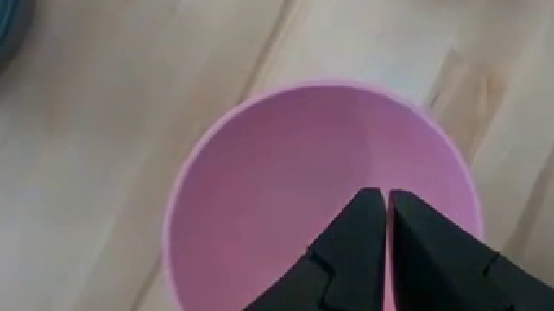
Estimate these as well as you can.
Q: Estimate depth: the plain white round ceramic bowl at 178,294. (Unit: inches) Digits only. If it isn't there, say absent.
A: absent
Q: Where in the image do you see a pink bowl, and how far from the camera (in inches)? If it isn't there, say absent.
A: 287,196, 12.2 inches
